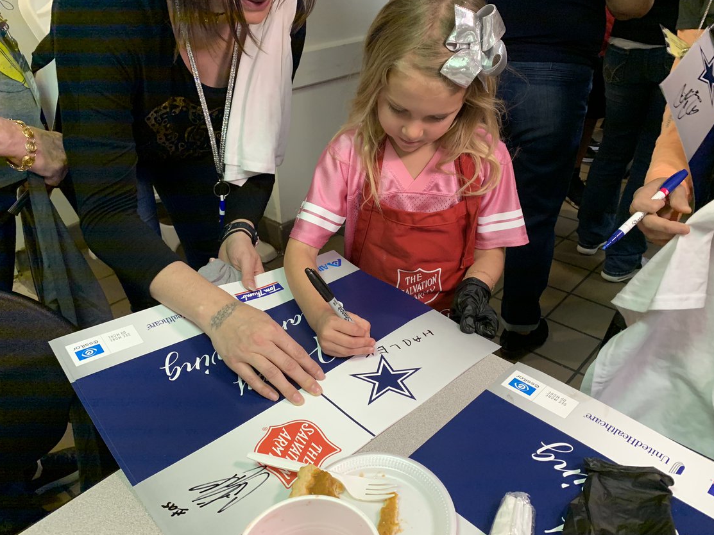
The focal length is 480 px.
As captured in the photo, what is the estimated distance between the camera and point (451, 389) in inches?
26.7

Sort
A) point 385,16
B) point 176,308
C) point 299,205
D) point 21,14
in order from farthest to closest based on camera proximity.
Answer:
point 299,205 → point 21,14 → point 385,16 → point 176,308

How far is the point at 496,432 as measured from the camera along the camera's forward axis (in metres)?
0.61

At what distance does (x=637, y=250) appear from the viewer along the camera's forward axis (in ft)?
7.27

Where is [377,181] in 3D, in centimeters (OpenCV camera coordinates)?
(4, -18, 101)

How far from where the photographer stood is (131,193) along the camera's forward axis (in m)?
0.93

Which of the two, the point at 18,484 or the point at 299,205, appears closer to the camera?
the point at 18,484

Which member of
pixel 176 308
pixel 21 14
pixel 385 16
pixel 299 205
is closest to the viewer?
pixel 176 308

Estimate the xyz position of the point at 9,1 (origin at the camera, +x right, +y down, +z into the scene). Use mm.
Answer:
(-1330, -1019, 1828)

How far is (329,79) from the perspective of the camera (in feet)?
7.64

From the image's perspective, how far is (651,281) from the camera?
0.79m

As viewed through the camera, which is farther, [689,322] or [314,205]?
[314,205]

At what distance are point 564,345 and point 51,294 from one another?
1.73 meters

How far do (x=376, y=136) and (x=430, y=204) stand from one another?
18 cm

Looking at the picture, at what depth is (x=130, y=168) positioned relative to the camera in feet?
3.00

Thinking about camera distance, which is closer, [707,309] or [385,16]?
[707,309]

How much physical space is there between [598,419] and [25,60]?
1.25 metres

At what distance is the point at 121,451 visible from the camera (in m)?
0.58

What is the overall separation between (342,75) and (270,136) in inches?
54.7

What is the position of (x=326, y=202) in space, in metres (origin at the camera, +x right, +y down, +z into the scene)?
(-0.06, -0.14, 1.03)

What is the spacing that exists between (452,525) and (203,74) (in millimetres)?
970

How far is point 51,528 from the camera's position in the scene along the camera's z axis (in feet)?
1.69

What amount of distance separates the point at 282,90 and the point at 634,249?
6.00 feet
